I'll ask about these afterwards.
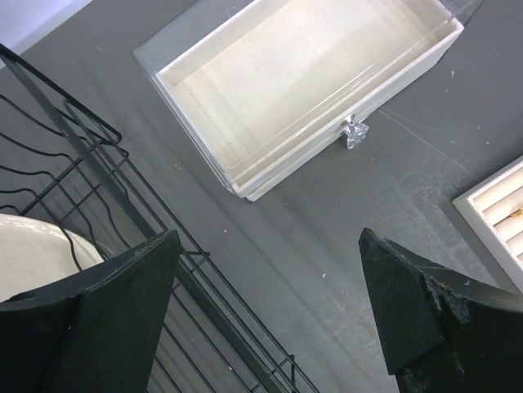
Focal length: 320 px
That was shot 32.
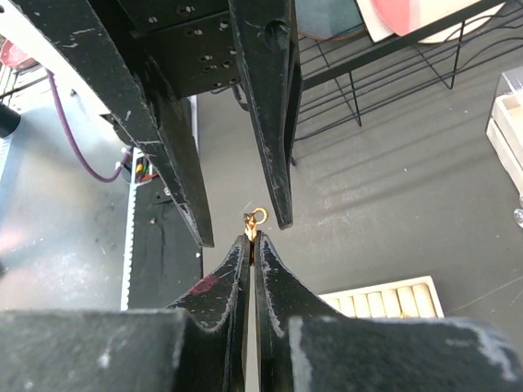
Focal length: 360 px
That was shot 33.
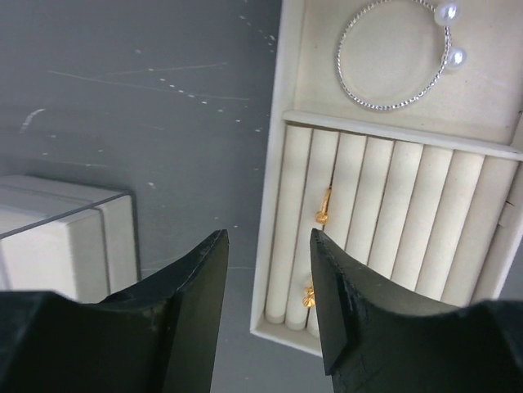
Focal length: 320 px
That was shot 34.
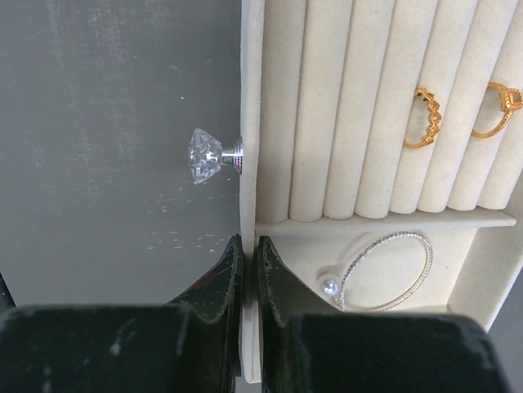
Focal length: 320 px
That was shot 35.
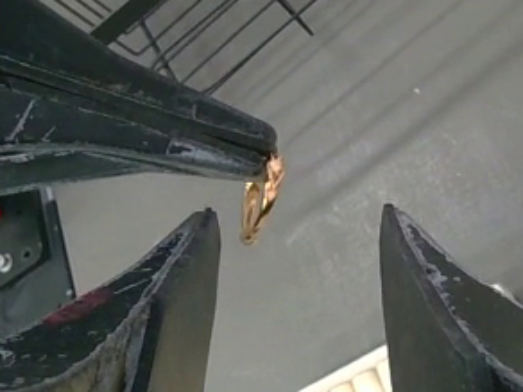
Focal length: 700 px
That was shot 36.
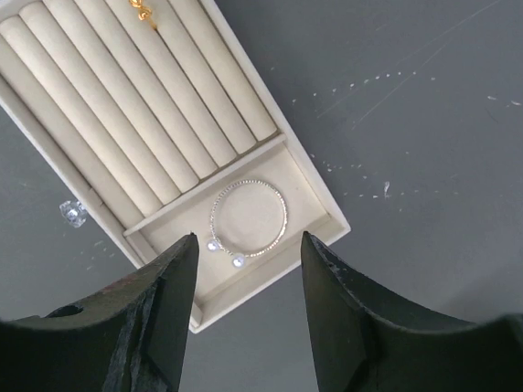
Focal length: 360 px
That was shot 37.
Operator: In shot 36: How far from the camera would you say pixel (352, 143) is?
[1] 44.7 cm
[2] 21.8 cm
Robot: 1
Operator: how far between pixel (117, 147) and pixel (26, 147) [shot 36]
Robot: 1.6 cm
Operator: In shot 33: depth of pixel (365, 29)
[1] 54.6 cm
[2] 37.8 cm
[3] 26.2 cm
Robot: 1
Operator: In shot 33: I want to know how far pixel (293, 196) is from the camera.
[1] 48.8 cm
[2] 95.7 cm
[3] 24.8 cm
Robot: 1
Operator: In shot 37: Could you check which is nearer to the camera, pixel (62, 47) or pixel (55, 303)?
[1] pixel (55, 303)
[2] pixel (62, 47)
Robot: 2
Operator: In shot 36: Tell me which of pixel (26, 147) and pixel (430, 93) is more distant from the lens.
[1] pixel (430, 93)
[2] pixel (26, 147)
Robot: 1
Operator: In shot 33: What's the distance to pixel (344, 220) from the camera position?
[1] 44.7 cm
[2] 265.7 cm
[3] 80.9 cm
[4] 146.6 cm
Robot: 1
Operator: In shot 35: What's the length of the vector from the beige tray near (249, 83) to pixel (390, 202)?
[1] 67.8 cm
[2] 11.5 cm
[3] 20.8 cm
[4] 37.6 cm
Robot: 2
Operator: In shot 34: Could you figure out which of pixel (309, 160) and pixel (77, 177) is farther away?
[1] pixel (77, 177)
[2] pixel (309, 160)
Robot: 1
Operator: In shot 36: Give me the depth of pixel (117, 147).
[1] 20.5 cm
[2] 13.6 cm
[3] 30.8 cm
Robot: 2
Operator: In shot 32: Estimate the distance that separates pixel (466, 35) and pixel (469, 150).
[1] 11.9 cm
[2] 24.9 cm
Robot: 1
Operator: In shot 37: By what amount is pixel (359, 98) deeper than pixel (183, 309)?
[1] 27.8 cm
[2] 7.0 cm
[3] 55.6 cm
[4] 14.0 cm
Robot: 4
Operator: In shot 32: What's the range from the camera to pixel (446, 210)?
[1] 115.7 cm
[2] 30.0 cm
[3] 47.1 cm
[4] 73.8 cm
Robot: 2
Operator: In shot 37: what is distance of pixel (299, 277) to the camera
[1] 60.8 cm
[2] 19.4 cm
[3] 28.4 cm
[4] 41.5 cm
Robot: 3
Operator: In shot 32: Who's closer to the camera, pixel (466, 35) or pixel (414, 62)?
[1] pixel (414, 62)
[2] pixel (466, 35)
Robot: 1
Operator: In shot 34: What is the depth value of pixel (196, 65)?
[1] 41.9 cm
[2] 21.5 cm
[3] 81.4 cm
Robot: 2
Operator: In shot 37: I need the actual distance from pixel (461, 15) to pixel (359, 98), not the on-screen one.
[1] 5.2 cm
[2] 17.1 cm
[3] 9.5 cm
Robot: 3
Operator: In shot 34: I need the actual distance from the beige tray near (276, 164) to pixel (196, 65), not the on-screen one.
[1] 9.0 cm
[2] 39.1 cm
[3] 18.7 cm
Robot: 1
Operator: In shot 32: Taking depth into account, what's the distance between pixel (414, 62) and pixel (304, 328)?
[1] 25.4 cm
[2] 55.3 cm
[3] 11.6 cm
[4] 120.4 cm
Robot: 1
